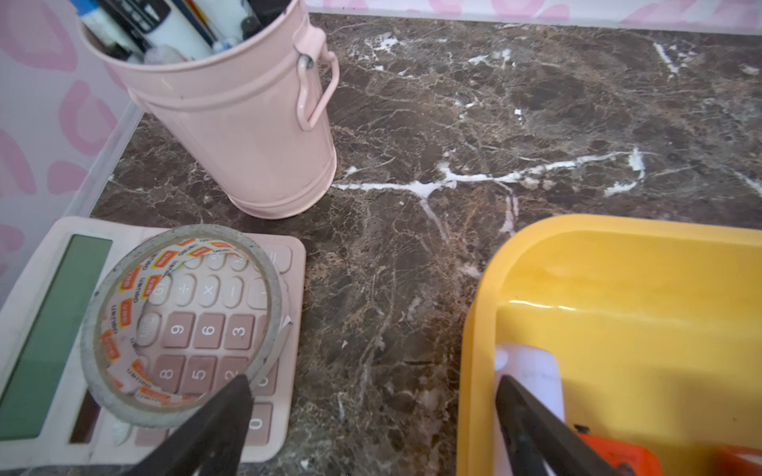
* **the pink pen cup at pixel (247, 123) in-plane end effector correction (cm; use signs: + is right and down):** (-5.9, -7.6)
* **finger-to-lilac flashlight at pixel (530, 371) gap (cm):** 8.3
